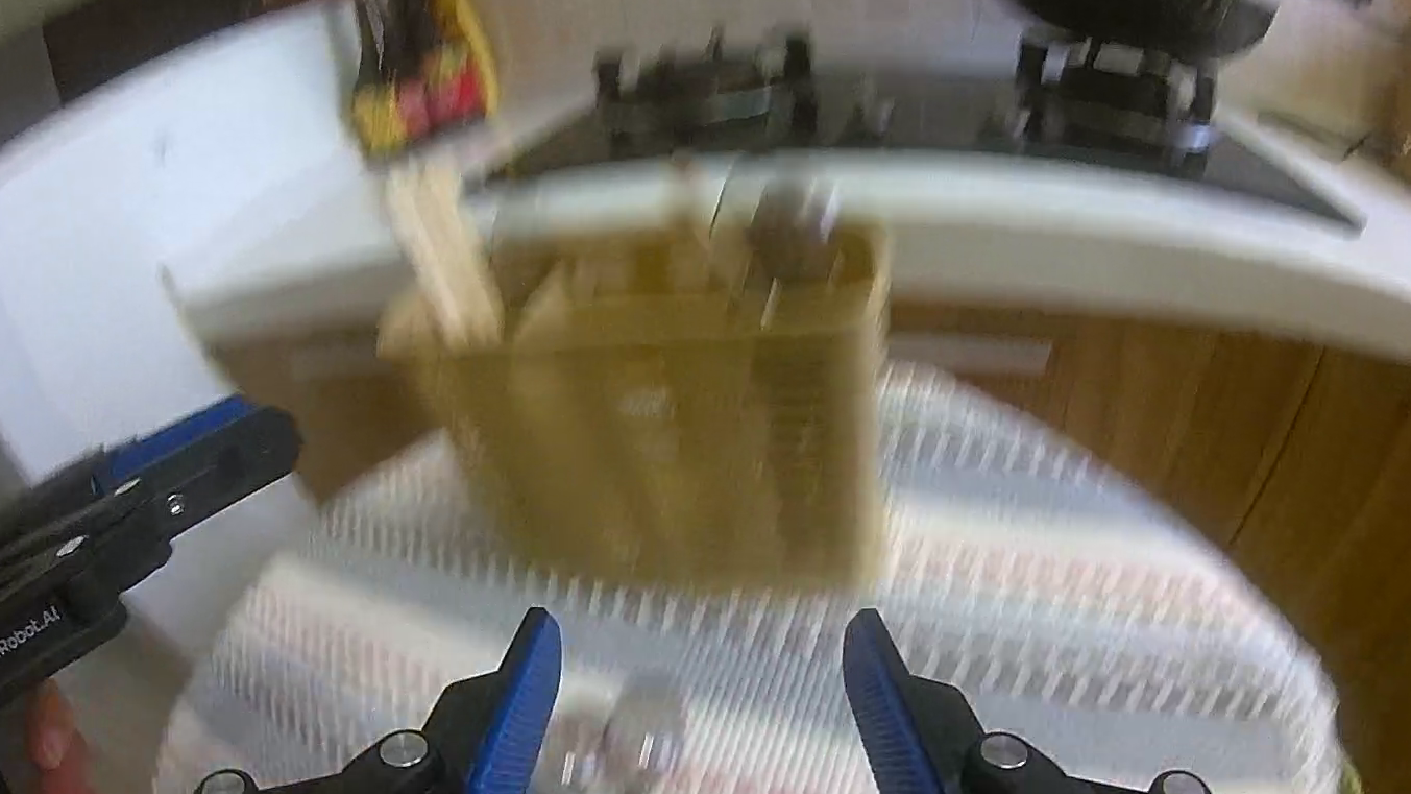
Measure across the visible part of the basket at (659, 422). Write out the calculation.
Real size ≈ 15.6 cm
Edge pixels: (629, 580), (635, 230)
Size in pixels = √((635 - 629)² + (580 - 230)²) = 350 px
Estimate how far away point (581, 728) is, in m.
0.250
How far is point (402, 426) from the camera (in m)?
0.548
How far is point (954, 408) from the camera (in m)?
0.338
